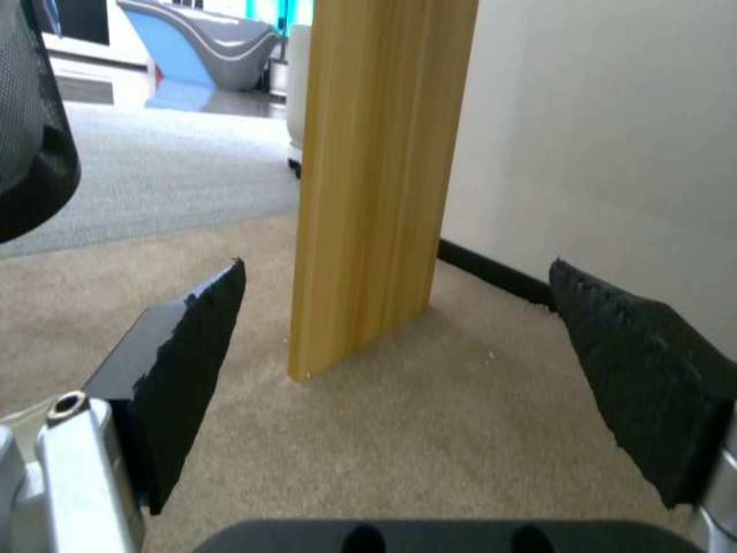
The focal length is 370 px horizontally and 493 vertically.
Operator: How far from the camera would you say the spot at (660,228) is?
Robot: 82.4 cm
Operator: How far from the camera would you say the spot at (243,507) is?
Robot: 39.2 cm
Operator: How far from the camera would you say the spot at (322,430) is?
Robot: 50.1 cm
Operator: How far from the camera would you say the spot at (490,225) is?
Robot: 106.5 cm
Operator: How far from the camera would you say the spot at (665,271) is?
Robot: 83.0 cm
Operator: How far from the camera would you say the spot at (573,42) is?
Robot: 86.6 cm
